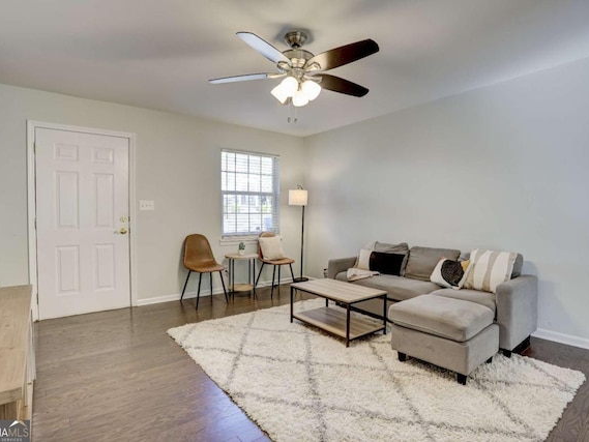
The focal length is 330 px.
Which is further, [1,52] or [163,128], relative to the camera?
[163,128]

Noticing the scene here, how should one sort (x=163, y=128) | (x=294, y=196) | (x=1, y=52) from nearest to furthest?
1. (x=1, y=52)
2. (x=163, y=128)
3. (x=294, y=196)

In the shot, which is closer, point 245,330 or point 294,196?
point 245,330

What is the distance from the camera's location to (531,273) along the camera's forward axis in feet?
10.1

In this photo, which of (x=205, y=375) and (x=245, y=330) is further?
(x=245, y=330)

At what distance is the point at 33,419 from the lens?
1870 mm

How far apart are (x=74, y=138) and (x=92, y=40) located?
1630 millimetres

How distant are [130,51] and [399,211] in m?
3.30

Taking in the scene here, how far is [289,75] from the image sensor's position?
90.4 inches

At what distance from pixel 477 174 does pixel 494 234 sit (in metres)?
0.64

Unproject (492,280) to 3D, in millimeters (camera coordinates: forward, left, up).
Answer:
(2911, -1740, -519)

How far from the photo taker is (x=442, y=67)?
2.89 m

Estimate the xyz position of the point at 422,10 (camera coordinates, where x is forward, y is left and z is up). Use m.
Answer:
(2.05, -0.80, 1.30)

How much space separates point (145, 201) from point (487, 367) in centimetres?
389

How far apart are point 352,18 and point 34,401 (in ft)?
10.3

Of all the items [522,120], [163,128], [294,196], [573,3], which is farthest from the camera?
[294,196]

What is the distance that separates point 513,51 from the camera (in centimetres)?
260

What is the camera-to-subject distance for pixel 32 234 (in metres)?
3.47

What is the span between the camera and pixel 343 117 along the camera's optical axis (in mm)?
4436

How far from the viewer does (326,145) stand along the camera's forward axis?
5.19 meters

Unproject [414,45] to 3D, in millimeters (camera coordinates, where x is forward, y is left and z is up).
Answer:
(2477, -899, 1317)

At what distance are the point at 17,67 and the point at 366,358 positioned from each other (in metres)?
3.84

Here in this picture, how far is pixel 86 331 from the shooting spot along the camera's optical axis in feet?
10.5
